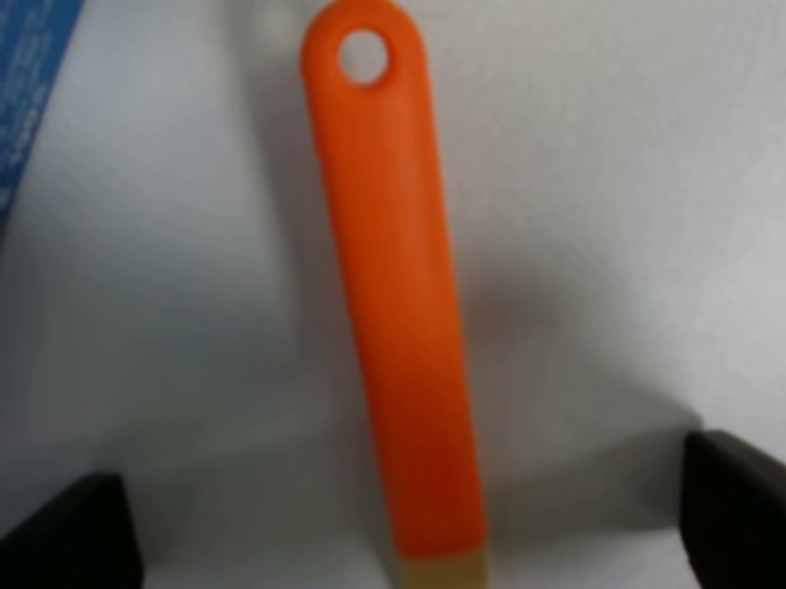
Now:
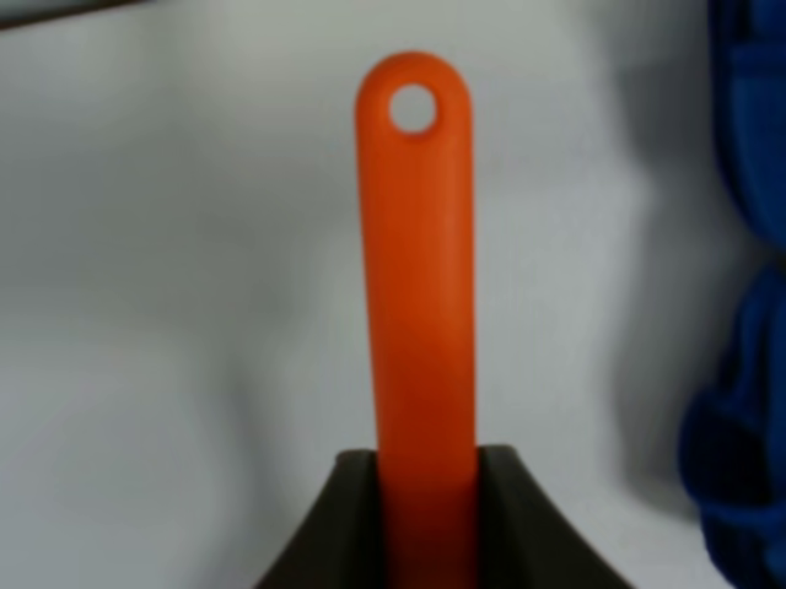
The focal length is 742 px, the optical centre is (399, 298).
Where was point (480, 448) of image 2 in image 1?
on the gripper
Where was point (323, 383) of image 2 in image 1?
out of view
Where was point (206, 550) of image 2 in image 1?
out of view
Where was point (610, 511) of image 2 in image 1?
out of view
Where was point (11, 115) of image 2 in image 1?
out of view
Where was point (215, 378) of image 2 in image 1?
out of view
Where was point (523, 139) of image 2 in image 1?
out of view
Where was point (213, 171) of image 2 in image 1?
out of view
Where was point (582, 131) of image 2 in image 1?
out of view
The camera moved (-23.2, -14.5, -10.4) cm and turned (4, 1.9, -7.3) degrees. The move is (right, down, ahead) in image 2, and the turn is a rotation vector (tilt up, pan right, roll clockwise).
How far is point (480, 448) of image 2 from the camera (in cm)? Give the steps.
In image 1: it moves with the camera, so can't triangulate
Depth ≈ 11.7 cm
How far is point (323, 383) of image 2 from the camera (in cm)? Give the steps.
In image 1: out of view, so can't triangulate
Depth ≈ 17.1 cm
